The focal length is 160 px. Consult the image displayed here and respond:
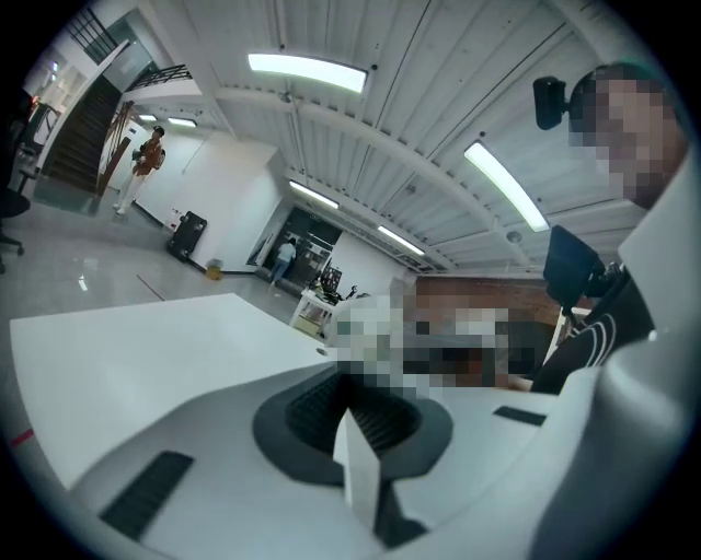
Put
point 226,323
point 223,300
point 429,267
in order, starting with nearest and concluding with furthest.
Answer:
point 226,323
point 223,300
point 429,267

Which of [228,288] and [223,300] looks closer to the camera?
[223,300]

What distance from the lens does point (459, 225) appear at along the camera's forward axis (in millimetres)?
2408

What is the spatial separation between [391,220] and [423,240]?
0.89 meters

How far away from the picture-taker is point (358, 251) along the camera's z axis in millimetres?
4495

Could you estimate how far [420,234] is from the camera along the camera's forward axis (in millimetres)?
3446

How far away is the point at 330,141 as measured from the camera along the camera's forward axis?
2.02 metres

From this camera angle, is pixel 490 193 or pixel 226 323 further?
pixel 490 193

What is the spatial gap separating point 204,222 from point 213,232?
258 millimetres

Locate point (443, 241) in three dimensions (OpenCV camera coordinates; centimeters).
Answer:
(197.8, -82.0, 316.1)

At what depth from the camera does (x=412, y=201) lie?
8.337ft

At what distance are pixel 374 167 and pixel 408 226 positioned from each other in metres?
1.62

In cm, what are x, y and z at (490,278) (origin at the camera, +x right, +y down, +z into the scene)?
(273.8, -3.0, 263.9)

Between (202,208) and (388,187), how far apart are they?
341.9 centimetres

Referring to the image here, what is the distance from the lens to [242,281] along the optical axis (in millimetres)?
3331

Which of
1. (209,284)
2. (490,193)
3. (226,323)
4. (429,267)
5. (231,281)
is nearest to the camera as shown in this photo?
(226,323)

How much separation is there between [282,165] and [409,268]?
4.20 metres

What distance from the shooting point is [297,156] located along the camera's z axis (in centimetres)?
270.2

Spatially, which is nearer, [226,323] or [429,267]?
[226,323]

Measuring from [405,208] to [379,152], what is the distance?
1203 mm

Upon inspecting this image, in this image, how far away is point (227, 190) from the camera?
95.40 inches

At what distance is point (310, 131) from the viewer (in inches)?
76.53

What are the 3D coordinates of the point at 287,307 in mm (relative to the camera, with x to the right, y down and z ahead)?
(-1278, 583, 3275)
